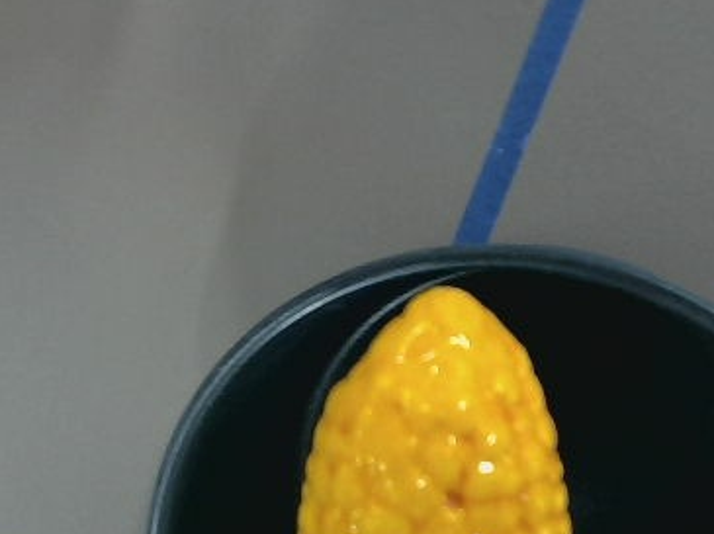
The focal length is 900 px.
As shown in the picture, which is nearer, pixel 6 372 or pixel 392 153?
pixel 392 153

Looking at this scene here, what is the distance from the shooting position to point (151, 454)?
31.3 cm

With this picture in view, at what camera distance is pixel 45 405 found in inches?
12.66

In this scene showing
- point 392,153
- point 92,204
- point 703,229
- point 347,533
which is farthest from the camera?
point 92,204

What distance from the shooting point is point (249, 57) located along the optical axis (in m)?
0.290

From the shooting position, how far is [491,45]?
0.888 ft

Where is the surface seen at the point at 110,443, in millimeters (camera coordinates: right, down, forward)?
(-87, 62, 316)

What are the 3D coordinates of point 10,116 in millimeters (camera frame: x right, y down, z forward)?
(-120, -52, 314)

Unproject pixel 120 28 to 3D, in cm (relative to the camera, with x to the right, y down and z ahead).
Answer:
(-7.8, -7.9, 30.0)

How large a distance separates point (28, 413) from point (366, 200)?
148 mm

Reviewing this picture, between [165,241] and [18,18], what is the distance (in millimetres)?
92

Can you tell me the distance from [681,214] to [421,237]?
76mm

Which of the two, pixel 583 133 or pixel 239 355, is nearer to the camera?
pixel 239 355

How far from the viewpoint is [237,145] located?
29.4cm

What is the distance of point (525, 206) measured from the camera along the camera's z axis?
0.272 metres

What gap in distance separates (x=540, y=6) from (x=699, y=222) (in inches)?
3.04

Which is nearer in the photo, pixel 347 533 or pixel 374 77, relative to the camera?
pixel 347 533

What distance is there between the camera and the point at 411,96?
27.8 cm

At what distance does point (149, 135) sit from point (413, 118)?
89mm

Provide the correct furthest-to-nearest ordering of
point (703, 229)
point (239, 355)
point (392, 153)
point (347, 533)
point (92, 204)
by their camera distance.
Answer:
point (92, 204), point (392, 153), point (703, 229), point (239, 355), point (347, 533)

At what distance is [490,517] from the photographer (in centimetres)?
15.4

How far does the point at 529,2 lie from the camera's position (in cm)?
26.7

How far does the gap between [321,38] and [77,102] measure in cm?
8.8
